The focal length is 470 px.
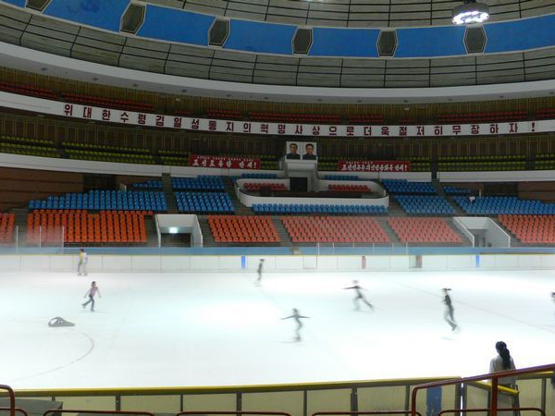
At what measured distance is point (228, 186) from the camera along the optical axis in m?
33.3

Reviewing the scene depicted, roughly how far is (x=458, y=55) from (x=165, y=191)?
2181cm

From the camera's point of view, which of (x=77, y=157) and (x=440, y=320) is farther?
(x=77, y=157)

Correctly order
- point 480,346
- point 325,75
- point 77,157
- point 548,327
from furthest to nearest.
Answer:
point 325,75, point 77,157, point 548,327, point 480,346

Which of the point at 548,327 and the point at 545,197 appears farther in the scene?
the point at 545,197

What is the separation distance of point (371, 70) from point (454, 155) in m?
10.2

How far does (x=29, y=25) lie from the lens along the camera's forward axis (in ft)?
82.5

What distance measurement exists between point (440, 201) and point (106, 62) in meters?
24.3

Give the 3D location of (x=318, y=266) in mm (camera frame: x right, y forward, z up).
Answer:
(2049, 23536, -2941)

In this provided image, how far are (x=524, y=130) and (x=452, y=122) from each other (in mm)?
4783

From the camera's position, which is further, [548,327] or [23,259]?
[23,259]

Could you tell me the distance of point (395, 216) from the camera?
3048 cm

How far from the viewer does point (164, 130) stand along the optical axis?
34.8m

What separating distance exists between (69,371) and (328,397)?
5.06m

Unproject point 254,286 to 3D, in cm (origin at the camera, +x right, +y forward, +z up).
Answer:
(-88, 1800, -301)

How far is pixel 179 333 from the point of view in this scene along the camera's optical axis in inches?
406

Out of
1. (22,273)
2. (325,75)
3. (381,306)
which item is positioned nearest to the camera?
(381,306)

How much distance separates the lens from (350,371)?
319 inches

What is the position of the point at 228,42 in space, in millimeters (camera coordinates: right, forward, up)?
(-3176, 30425, 10757)

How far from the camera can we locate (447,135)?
1378 inches

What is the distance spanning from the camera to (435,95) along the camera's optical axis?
33808 millimetres

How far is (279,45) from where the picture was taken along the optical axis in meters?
31.4

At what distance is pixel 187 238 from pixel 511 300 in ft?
61.8
